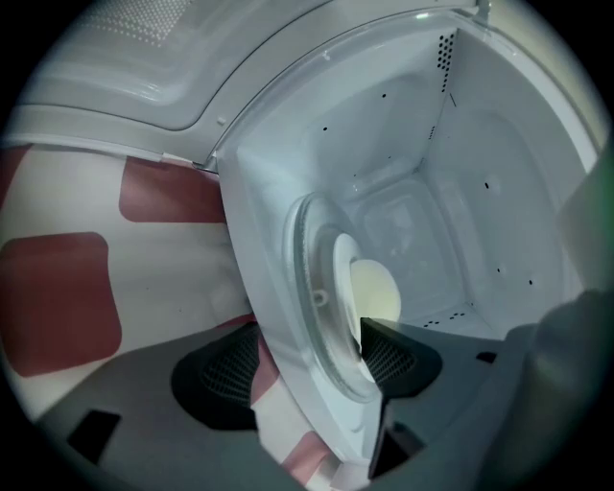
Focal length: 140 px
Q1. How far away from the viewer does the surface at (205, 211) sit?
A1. 102 millimetres

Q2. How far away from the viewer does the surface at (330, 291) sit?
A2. 100 millimetres

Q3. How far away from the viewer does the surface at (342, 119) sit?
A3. 98 millimetres

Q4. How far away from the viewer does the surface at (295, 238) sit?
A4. 96 millimetres

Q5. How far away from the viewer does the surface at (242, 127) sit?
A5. 72 millimetres

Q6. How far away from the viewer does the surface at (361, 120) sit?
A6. 105 millimetres

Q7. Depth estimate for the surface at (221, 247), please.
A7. 103 millimetres

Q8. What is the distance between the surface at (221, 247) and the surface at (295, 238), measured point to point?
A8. 60 millimetres

